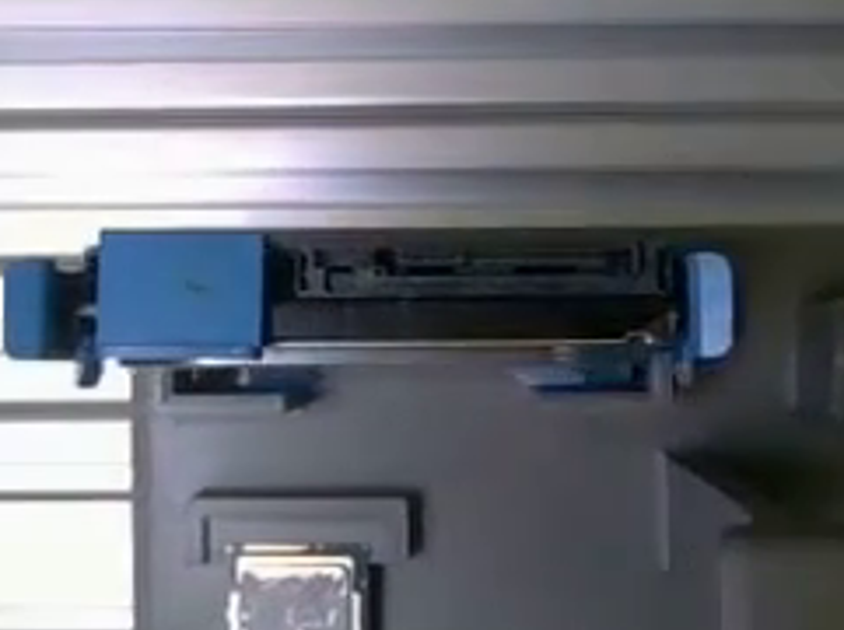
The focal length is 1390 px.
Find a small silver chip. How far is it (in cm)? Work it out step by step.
Pixel: (299, 600)
Endpoints: (229, 617), (362, 617)
Apparent size = 362 - 229 = 133 px
Real size ≈ 3.4 cm
Distance from the camera = focal length · real size / apparent size = 1390 · 3.4 / 133 = 35.5 cm
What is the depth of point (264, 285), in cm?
21.9
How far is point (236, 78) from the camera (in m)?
0.38
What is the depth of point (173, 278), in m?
0.22
